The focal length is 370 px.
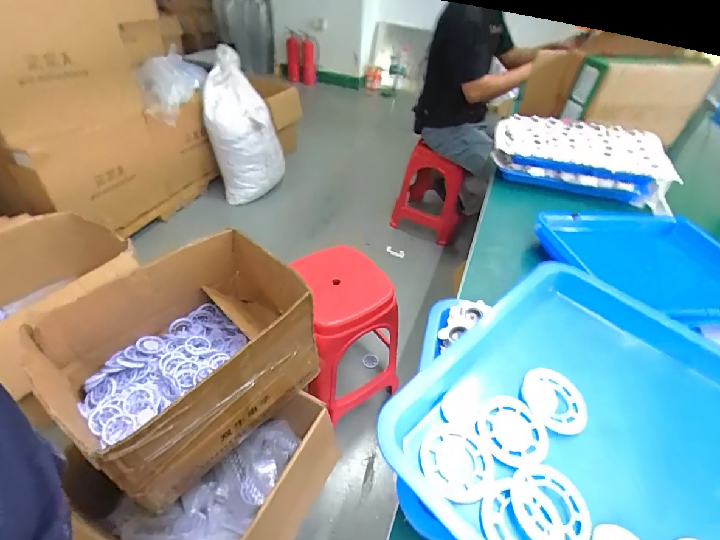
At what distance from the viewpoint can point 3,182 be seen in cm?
132.0

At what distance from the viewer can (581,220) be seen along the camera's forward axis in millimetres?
713

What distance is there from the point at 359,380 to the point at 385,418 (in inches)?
42.22

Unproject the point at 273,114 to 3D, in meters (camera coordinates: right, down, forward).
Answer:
(-0.459, -0.823, 1.949)

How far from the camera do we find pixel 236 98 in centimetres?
168.2

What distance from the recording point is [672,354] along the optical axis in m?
0.40

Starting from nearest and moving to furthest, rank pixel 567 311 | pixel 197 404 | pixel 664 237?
1. pixel 567 311
2. pixel 197 404
3. pixel 664 237

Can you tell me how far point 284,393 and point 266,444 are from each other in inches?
10.49

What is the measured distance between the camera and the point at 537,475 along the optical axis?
29.4cm

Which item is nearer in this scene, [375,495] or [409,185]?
[375,495]

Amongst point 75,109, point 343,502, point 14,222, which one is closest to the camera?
point 343,502

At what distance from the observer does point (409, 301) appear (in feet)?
5.96

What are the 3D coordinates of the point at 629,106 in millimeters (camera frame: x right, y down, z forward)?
(751, -457, 1027)

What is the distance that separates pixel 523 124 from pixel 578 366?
31.95 inches

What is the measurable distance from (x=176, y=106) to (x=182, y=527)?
1630 millimetres

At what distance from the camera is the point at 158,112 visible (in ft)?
5.34

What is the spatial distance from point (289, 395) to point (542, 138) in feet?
2.84

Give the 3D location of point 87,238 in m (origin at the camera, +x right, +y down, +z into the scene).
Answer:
(-0.887, -0.104, 1.198)

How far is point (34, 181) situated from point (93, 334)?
927 mm

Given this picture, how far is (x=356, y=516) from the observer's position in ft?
3.23

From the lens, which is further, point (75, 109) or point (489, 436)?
point (75, 109)

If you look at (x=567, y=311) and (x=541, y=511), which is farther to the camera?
(x=567, y=311)

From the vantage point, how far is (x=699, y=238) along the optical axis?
74.4cm
